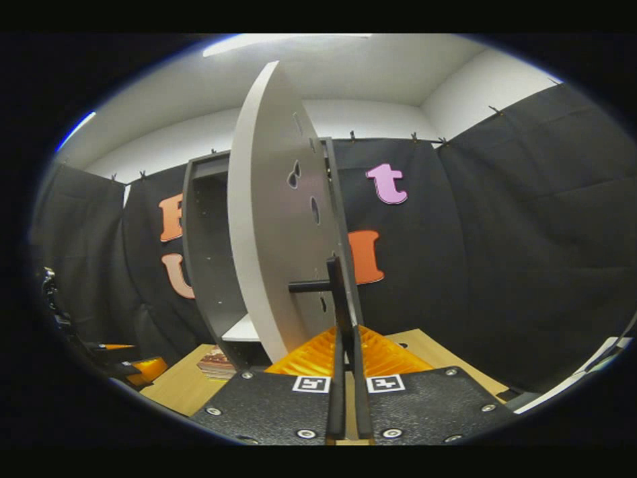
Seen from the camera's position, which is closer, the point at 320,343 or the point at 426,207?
the point at 320,343

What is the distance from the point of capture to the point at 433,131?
5.631 ft

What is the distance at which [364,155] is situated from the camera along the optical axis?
3.659ft

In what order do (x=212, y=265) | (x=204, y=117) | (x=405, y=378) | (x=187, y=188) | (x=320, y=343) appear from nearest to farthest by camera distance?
(x=405, y=378)
(x=320, y=343)
(x=187, y=188)
(x=212, y=265)
(x=204, y=117)

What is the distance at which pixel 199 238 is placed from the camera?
1.834 ft

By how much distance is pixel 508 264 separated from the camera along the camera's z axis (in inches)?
29.83

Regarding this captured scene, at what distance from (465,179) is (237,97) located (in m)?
2.195

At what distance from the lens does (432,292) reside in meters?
1.027

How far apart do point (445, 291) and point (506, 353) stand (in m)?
0.615

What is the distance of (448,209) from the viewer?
1.071 meters

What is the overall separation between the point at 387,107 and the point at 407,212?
5.389 ft

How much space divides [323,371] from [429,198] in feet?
4.042

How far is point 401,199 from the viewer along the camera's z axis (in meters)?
1.085

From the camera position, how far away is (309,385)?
62 millimetres

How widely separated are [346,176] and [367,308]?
0.806 metres

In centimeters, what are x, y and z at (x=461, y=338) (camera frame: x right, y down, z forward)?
(87.5, 71.8, 98.2)

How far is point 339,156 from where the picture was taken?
1112 mm

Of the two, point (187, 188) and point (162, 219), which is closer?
point (187, 188)

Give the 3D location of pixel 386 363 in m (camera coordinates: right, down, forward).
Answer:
(0.030, 0.066, 0.080)

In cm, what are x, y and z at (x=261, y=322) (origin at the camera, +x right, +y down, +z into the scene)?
(-3.3, 5.1, 10.6)

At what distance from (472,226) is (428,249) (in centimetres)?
31.9

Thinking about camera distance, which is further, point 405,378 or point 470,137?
point 470,137

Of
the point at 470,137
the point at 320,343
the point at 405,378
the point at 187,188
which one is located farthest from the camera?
the point at 470,137
